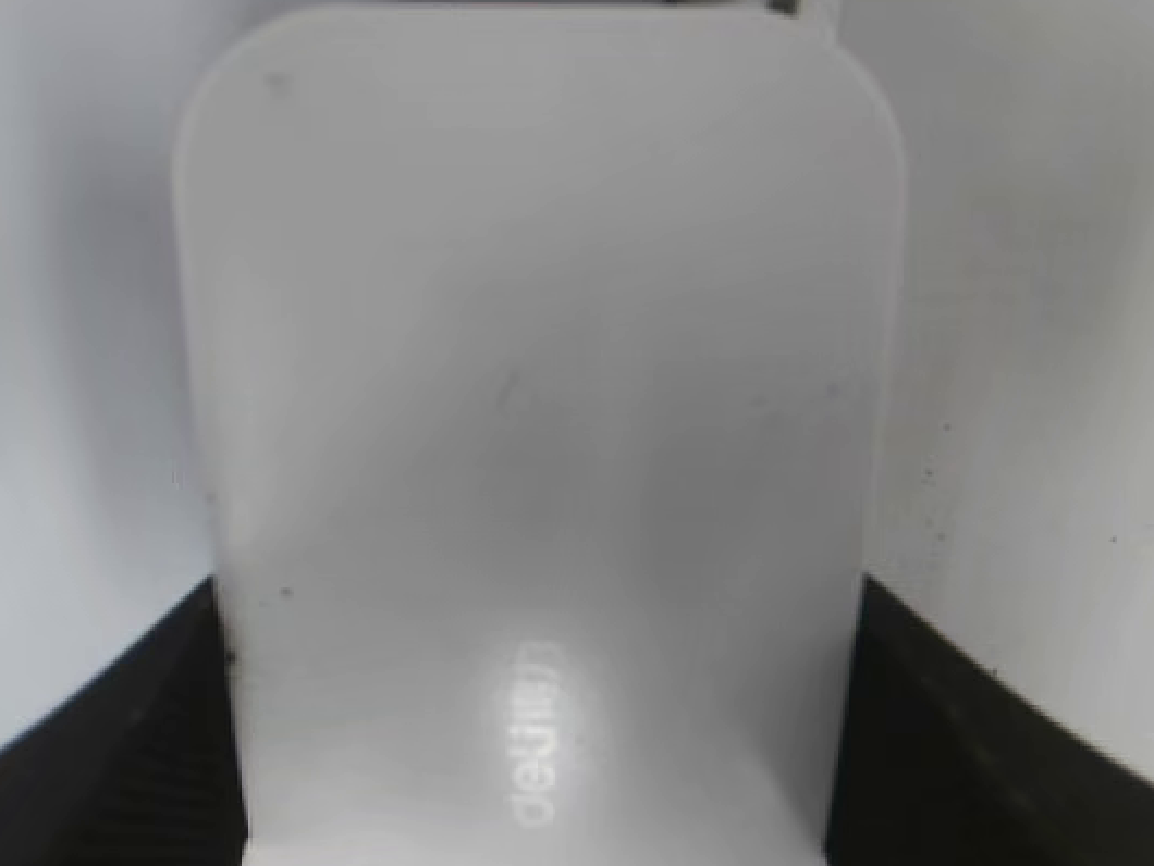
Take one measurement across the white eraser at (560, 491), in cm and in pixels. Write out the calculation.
Physical span ≈ 6.1 cm
Opposite edges: (210, 491), (867, 491)
Apparent span = 867 - 210 = 657 px
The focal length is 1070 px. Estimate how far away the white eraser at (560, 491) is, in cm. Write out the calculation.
Distance = focal length * physical span / apparent span = 1070 * 6.1 / 657 = 9.9 cm
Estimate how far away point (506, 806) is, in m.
0.112
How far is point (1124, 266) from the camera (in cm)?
13.8
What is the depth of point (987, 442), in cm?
14.8
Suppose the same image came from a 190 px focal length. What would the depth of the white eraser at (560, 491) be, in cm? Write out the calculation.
Distance = focal length * physical span / apparent span = 190 * 6.1 / 657 = 1.8 cm
